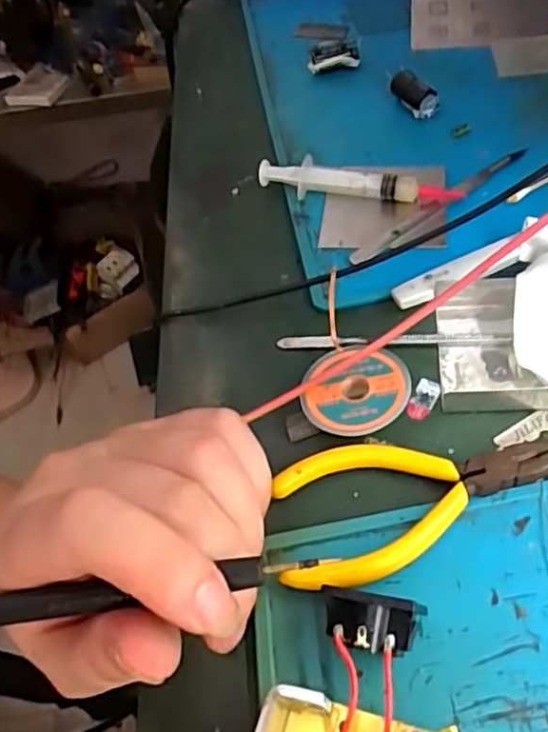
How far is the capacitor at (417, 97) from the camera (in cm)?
40.5
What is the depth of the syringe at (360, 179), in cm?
35.6
